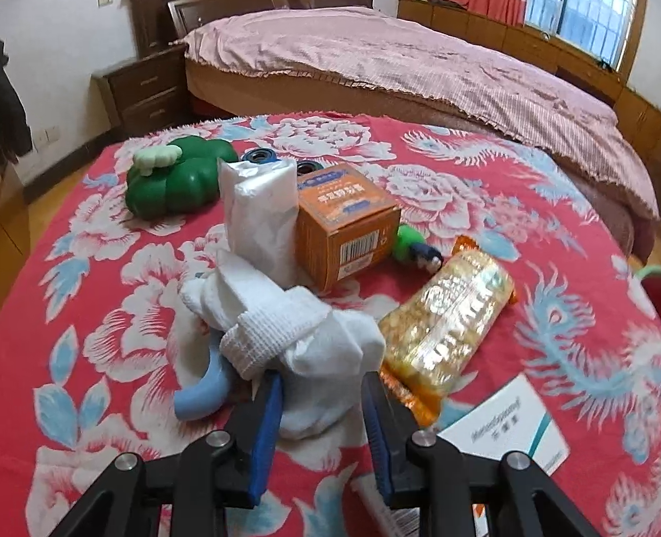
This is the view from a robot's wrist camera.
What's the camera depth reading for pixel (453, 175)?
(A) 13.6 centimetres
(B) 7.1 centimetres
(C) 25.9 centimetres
C
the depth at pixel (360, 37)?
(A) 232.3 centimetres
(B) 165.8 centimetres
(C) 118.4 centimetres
C
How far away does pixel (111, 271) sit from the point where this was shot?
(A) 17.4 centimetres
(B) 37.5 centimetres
A
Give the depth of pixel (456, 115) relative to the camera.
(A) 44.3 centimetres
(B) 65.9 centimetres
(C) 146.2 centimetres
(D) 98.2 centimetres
B
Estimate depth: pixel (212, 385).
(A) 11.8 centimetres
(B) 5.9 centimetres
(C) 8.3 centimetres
A
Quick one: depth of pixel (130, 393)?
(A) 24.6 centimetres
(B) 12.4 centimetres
B
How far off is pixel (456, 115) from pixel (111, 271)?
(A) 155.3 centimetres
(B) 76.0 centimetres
B
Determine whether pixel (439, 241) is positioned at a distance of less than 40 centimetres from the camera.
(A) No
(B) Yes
B
